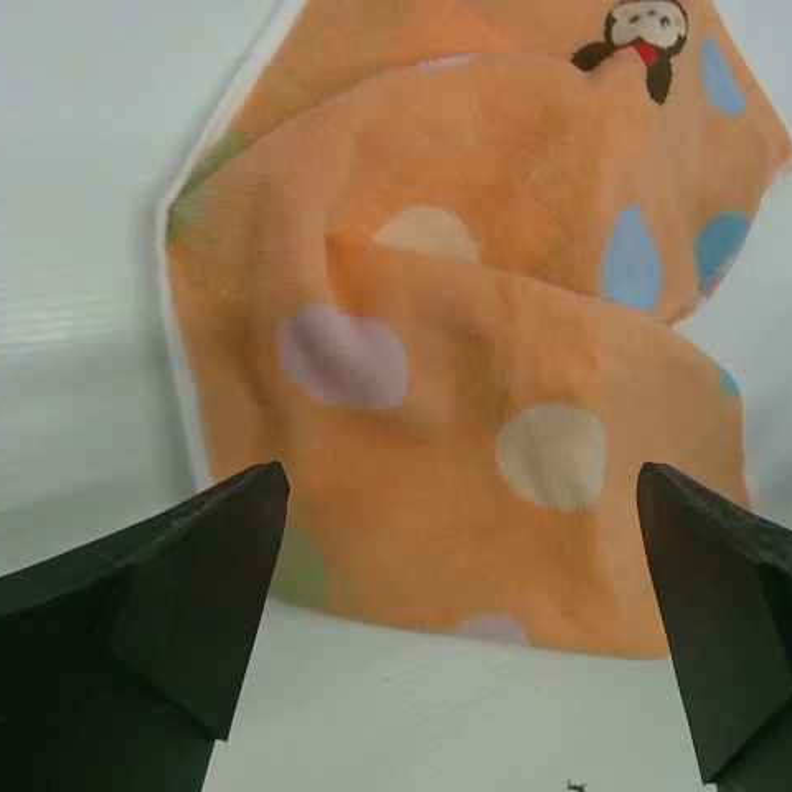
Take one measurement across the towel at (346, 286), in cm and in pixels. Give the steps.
True size ≈ 19.7 cm
Endpoints: (163, 263), (675, 330)
Size in pixels = √((675 − 163)² + (330 − 263)²) = 516 px
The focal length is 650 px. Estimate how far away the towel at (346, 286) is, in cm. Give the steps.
Depth = focal length × true size ÷ size in pixels = 650 × 19.7 ÷ 516 = 24.8 cm
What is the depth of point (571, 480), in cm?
24.6
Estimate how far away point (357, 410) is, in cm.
22.6
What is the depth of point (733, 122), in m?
0.317
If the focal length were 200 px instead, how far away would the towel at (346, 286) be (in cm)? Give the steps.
Depth = focal length × true size ÷ size in pixels = 200 × 19.7 ÷ 516 = 7.6 cm
